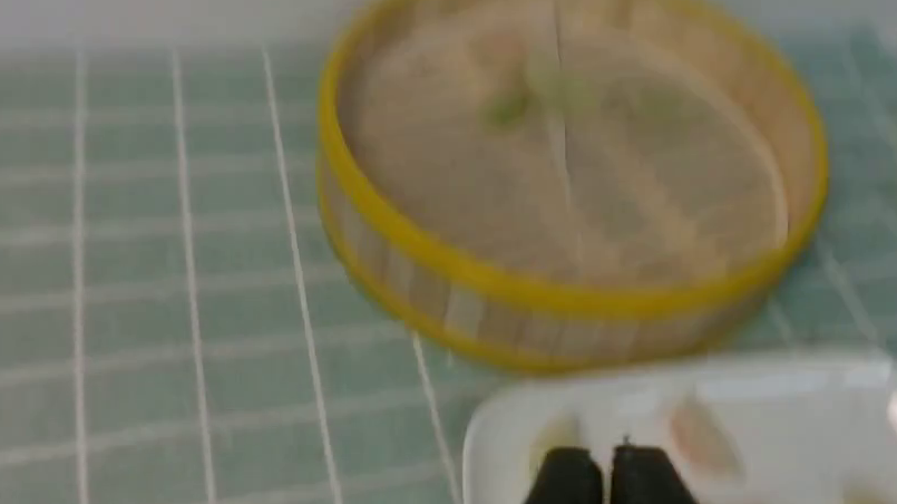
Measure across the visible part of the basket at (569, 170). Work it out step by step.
Real span: about 25.4 cm
Edge pixels: (319, 158), (826, 173)
Span in the image = sqrt((826 - 319)^2 + (173 - 158)^2) = 507 px
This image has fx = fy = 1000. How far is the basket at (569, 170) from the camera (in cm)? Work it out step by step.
Distance = focal length * real span / span in the image = 1000 * 25.4 / 507 = 50.1 cm
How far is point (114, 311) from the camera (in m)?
0.45
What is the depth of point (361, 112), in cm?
52.1
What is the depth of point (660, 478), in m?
0.10
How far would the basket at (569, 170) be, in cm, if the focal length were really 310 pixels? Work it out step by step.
Distance = focal length * real span / span in the image = 310 * 25.4 / 507 = 15.5 cm
